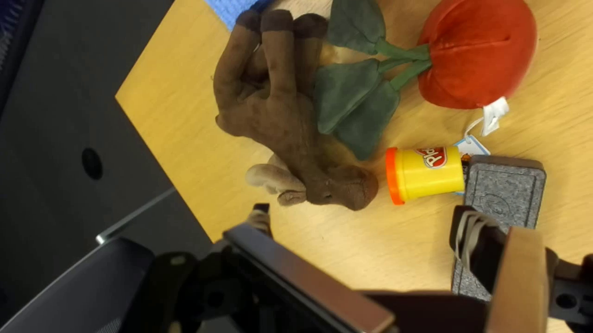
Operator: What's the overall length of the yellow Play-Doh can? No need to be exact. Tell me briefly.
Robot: My estimate is 2 inches.
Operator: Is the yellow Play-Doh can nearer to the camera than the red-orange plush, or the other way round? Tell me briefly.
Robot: the red-orange plush
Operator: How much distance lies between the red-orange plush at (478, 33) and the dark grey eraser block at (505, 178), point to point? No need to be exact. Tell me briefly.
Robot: About 4 inches, straight-line.
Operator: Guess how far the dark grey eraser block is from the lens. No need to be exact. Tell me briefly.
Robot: Estimated at 10 inches.
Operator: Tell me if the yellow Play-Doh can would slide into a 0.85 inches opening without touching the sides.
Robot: No.
